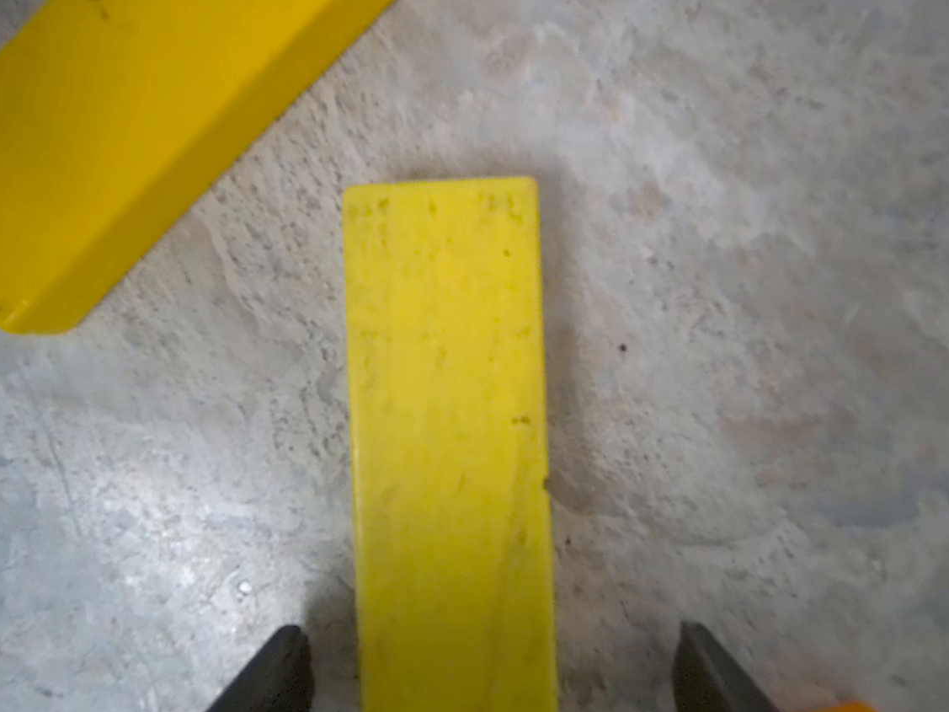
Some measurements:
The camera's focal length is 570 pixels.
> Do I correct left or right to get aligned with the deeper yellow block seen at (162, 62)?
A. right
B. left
B
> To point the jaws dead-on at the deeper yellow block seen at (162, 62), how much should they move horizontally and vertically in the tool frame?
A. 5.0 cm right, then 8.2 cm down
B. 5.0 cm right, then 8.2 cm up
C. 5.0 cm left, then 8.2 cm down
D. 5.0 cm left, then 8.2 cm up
D
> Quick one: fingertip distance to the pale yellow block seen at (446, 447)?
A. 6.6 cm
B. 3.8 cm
B
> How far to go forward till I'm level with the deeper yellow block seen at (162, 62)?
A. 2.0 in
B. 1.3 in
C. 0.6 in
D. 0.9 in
B
